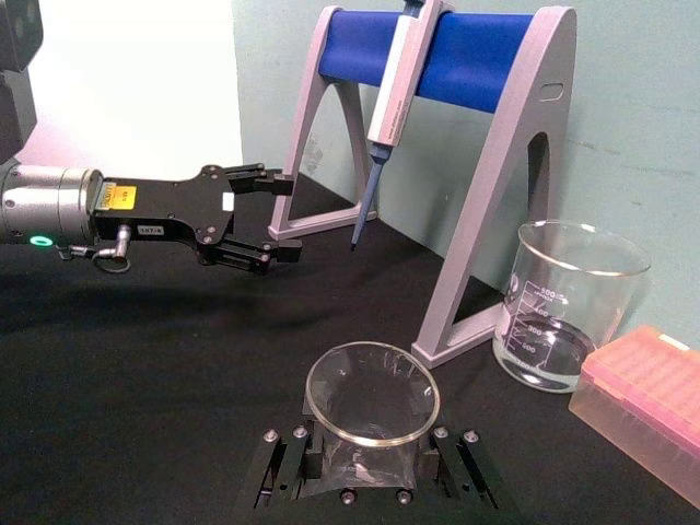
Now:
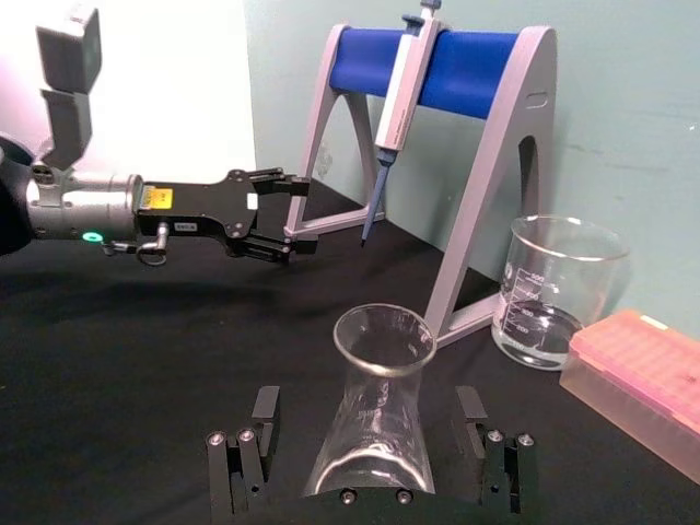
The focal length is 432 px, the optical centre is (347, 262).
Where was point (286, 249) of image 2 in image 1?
[265, 257]
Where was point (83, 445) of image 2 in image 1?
[23, 488]
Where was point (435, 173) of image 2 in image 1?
[432, 170]
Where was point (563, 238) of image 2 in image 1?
[575, 247]
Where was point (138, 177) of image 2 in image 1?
[96, 172]
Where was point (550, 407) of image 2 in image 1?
[560, 436]
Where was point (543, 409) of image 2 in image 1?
[551, 439]
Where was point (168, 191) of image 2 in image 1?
[132, 189]
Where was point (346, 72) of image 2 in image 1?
[337, 59]
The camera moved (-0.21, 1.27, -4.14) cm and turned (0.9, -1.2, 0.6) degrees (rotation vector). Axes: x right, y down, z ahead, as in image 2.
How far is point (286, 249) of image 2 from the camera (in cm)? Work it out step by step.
Same point in image 1: (265, 257)
Lens distortion: small
With the camera's turn undone = (265, 257) rotated by (-0.9, 1.2, -0.6) degrees = (274, 265)
Parallax in y = 265 - 249 = 16 px
Pixels from centre = 265 - 262 = 3 px
Depth = (focal length × move down - pixels from centre × move ahead) / parallax = (432 × 1.27 - 3 × (-4.14)) / 16 = (548.64 - (-12.42)) / 16 = 561.06 / 16 = 35.1 cm
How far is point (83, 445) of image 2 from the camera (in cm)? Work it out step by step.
Same point in image 1: (23, 488)
Lens distortion: small
With the camera's turn undone = (23, 488) rotated by (-0.9, 1.2, -0.6) degrees = (37, 496)
Parallax in y = 496 - 445 = 51 px
Pixels from centre = 496 - 262 = 234 px
Depth = (focal length × move down - pixels from centre × move ahead) / parallax = (432 × 1.27 - 234 × (-4.14)) / 51 = (548.64 - (-968.76)) / 51 = 1517.4 / 51 = 29.8 cm
